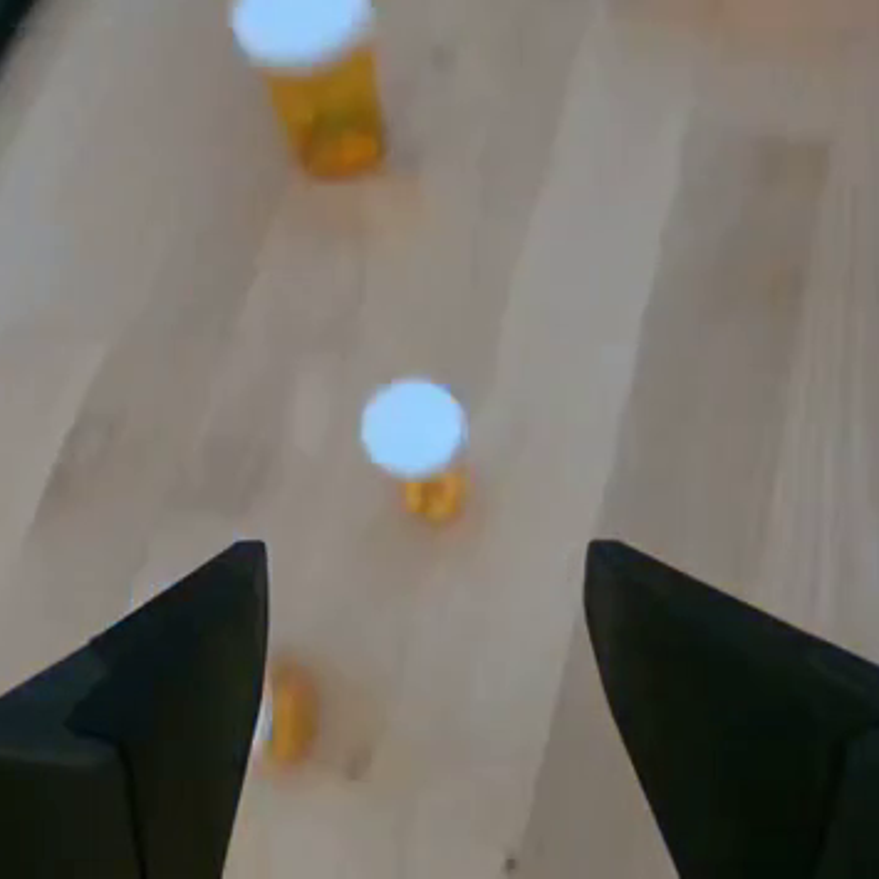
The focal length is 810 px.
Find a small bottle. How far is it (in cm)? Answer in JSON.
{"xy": [305, 25], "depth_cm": 24.9}
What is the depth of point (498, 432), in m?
0.262
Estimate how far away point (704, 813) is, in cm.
7.7
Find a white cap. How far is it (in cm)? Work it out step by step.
Location: (414, 419)
Endpoints: (362, 429), (466, 429)
Span in the image = 466 - 362 = 104 px
Actual span ≈ 2.6 cm
Depth = focal length × actual span / span in the image = 810 × 2.6 / 104 = 20.2 cm
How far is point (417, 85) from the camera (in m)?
0.314
